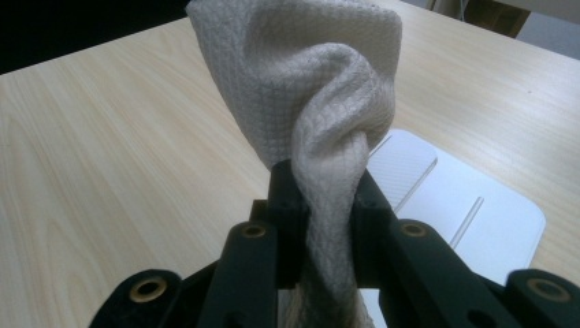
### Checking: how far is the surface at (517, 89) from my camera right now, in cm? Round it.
32 centimetres

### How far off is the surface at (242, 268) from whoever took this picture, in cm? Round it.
6 centimetres

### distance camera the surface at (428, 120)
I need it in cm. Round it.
28 centimetres

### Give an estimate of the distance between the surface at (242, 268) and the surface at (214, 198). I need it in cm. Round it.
17 centimetres

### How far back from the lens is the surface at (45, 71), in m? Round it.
0.33 metres

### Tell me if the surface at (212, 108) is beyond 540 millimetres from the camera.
no

